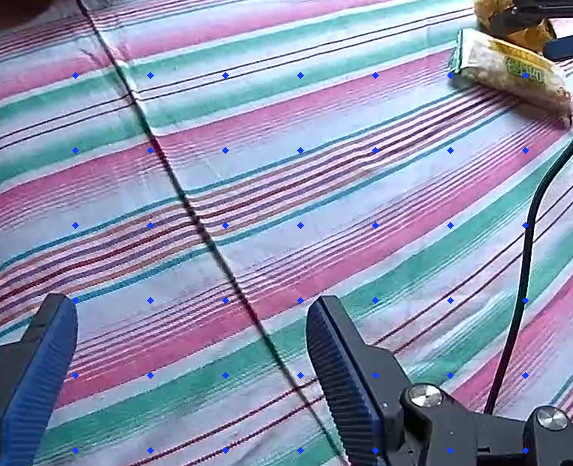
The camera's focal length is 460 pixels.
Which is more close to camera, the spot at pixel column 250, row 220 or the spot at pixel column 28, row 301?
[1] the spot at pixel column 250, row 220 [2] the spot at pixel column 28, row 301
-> [2]
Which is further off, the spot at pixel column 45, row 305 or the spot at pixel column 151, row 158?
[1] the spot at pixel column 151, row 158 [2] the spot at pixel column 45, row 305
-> [1]
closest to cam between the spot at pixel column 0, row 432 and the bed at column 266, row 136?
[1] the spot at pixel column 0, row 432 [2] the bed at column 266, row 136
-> [1]
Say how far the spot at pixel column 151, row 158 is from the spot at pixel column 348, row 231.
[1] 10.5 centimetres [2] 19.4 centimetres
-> [1]
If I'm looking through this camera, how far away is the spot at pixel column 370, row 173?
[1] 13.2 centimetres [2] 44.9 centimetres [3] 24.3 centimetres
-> [3]
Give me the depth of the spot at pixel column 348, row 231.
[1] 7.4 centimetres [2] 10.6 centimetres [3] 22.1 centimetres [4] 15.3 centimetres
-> [3]
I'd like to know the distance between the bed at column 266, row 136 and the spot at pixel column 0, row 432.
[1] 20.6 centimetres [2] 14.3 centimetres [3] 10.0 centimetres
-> [1]
